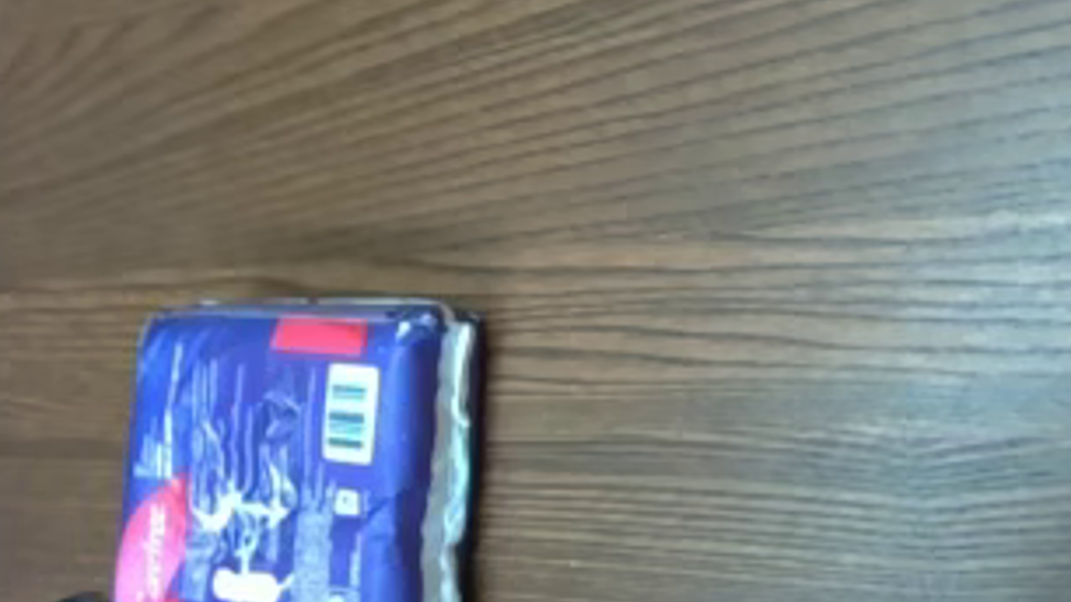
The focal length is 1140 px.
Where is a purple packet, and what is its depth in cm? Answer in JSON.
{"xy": [299, 488], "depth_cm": 39.6}
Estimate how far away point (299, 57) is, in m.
0.489
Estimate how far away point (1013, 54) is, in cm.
38.1
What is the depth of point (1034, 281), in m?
0.370
